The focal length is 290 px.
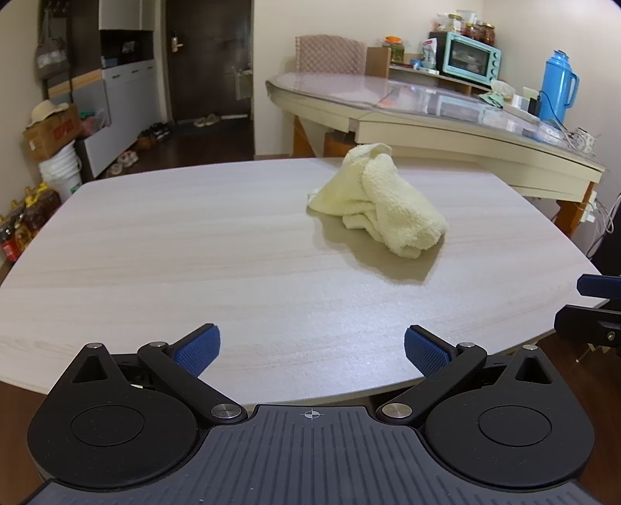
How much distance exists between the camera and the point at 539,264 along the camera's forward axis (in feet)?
0.91

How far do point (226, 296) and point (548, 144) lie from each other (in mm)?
784

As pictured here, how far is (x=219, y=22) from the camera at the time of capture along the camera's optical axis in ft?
7.43

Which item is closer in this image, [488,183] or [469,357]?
[469,357]

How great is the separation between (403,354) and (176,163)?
91.35 inches

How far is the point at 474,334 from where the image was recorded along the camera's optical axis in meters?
0.20

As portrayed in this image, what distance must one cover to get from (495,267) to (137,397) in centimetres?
32.3

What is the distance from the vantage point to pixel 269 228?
1.007ft

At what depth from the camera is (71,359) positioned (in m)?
0.16

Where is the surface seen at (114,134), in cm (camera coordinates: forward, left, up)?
(183.5, 162.0, 100.5)

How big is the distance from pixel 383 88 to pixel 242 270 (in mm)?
704

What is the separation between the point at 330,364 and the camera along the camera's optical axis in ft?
0.61

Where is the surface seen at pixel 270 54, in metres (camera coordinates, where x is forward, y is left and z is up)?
(1.493, 0.256, 1.266)

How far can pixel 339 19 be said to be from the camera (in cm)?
135.6

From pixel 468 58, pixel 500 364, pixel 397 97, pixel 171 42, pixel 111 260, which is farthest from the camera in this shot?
pixel 171 42

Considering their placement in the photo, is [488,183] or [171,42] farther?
[171,42]

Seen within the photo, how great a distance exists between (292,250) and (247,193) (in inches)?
5.23

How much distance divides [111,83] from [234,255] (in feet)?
8.13

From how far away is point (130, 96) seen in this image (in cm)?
198.6

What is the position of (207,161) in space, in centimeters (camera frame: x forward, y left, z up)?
(207.7, 80.2, 74.3)

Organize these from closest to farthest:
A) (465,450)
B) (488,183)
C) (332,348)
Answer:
(465,450) → (332,348) → (488,183)

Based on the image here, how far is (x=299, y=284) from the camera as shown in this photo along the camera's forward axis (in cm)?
24.3

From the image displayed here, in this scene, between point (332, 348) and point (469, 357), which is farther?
point (332, 348)
